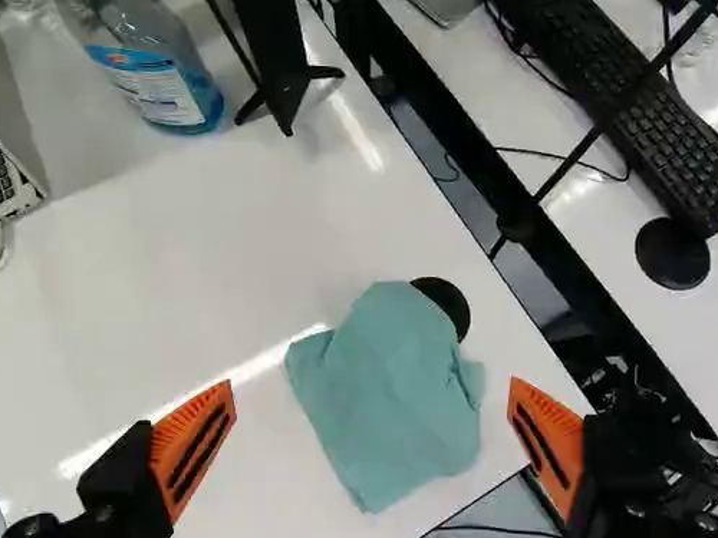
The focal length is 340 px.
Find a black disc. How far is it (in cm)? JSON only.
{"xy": [671, 254], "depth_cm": 40.1}
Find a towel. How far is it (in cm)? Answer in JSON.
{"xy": [388, 392], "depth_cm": 34.0}
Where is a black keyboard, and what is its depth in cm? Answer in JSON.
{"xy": [671, 148], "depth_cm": 40.1}
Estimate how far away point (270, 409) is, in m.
0.370
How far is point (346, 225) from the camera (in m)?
0.414
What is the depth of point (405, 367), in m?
0.333
